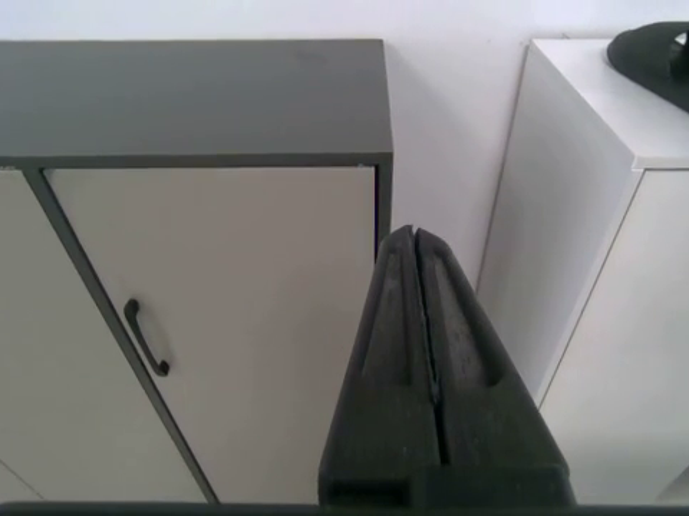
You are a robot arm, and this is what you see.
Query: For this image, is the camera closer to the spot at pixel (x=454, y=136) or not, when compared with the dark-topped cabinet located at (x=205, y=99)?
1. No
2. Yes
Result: 1.
